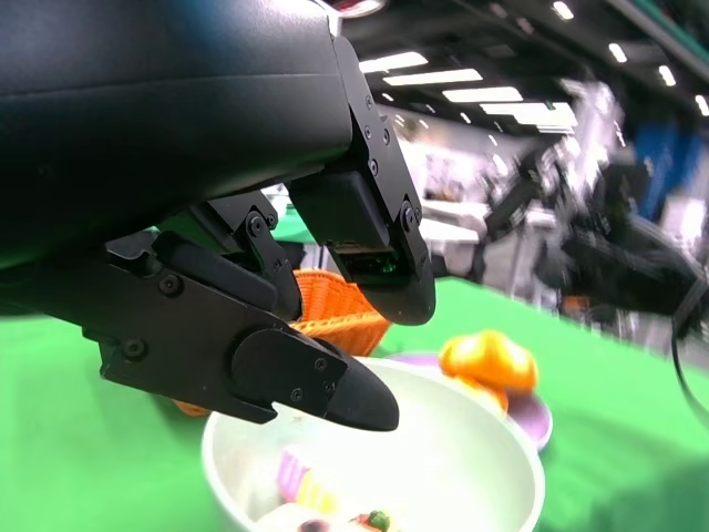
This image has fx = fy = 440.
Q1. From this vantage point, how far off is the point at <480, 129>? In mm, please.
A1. 5759 millimeters

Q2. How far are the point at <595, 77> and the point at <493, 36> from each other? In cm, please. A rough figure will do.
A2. 145 centimeters

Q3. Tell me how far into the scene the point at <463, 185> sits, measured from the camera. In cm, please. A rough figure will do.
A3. 571 centimeters

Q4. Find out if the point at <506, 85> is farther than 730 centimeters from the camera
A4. no

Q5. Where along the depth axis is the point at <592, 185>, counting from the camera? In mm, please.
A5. 2690 millimeters

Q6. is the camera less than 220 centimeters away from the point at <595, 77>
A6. no

